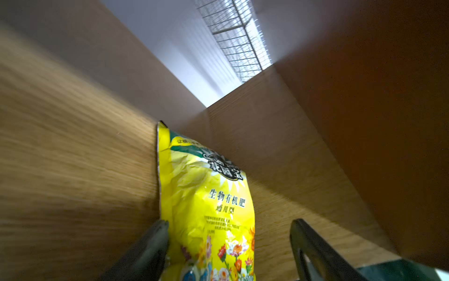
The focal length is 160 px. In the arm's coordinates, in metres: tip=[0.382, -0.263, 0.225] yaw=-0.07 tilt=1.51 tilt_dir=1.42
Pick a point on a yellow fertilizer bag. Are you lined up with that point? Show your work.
Yellow fertilizer bag: pixel (206, 202)
Spot straight below the gripper: (220, 229)
Error right in the image ≈ -0.015 m
Error up in the image ≈ 0.010 m
Image right, in the arm's axes = (cos(yaw), sin(yaw)) = (cos(-0.07), sin(-0.07)) = (0.998, -0.070)
Image up, in the arm's axes = (-sin(yaw), cos(yaw)) = (0.070, 0.998)
Move = error right × image right + error up × image up = -0.015 × (0.998, -0.070) + 0.010 × (0.070, 0.998) = (-0.014, 0.011) m
Target = tip + move = (0.382, -0.263) + (-0.014, 0.011) = (0.368, -0.252) m
Length of the move = √((-0.014)² + 0.011²) = 0.018 m
Lined up (within 0.02 m)? 0.018 < 0.02, so yes
